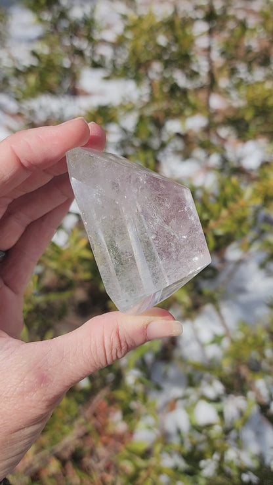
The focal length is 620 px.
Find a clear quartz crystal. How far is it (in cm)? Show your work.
Pixel: (137, 228)
Endpoints: (87, 148), (174, 291)
Apparent span = √((174 − 87)² + (291 − 148)²) = 167 px
Physical span ≈ 7.6 cm
Distance from the camera = focal length × physical span ÷ apparent span = 620 × 7.6 ÷ 167 = 28.2 cm
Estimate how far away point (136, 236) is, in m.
0.280
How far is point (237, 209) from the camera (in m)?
0.373
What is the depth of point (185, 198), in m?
0.295
